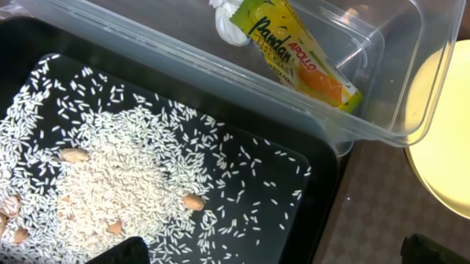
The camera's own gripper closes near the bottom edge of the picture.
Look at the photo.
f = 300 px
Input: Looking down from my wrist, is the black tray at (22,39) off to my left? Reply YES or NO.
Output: YES
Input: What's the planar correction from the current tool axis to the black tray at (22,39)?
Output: 18.6 centimeters left, 4.7 centimeters up
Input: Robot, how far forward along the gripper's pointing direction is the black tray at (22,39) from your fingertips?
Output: about 16.0 centimeters
